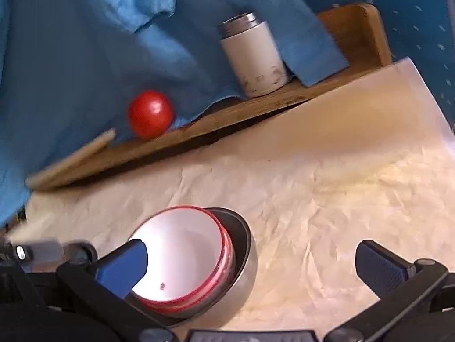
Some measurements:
Would the red tomato located at [150, 114] survive a crop that discards the left half of the image? Return JSON.
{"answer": "no"}
To drag a selection box from the center of the red tomato located at [150, 114] to the center of the white thermos located at [254, 61] in top-origin pixel coordinates, would the y displacement be negative or positive? Return JSON.
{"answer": "negative"}
Looking from the camera, where would a wedge on the red tomato located at [150, 114] stop it from drifting sideways into the white thermos located at [254, 61], left or right? Return JSON.
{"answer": "right"}
